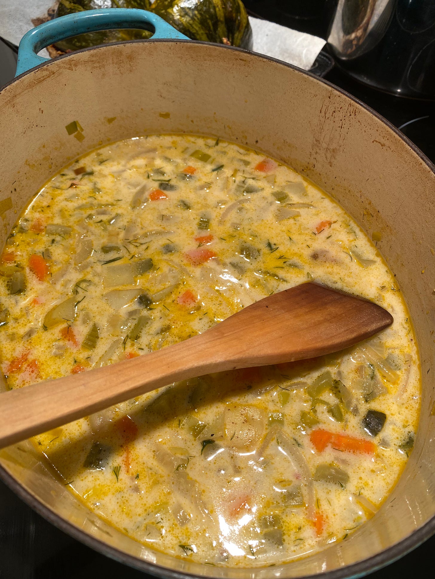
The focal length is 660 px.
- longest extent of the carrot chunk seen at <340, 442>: 1.6 inches
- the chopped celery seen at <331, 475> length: 0.8 inches
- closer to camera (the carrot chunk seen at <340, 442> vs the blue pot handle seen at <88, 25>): the carrot chunk
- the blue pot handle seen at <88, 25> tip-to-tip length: 3.9 inches
